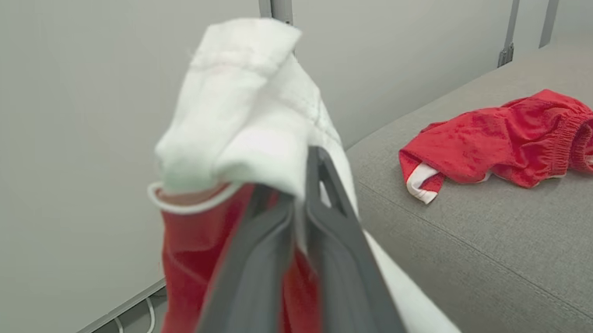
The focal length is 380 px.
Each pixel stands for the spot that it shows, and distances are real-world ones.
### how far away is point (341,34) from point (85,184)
My estimate is 0.576m.

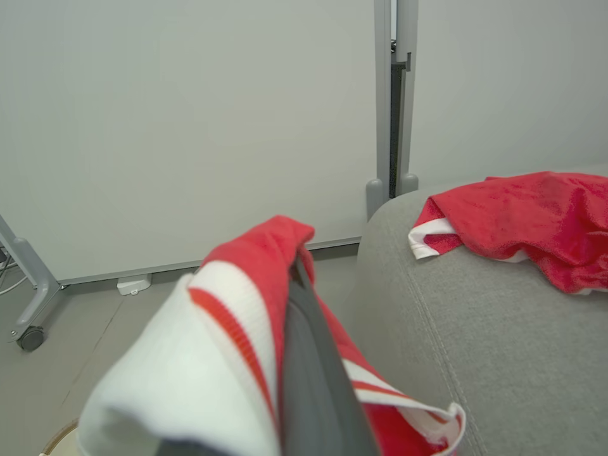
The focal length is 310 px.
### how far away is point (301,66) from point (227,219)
My estimate is 0.386m.

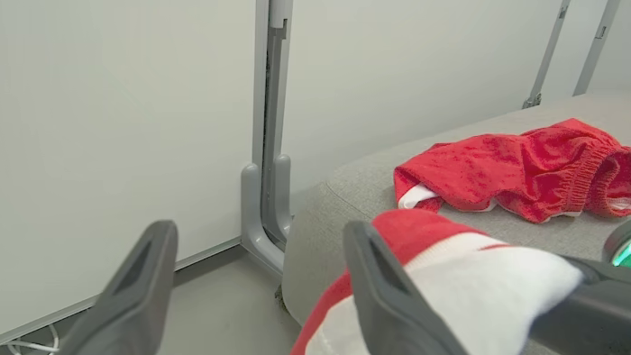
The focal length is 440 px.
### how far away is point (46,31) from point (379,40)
My estimate is 0.620m.

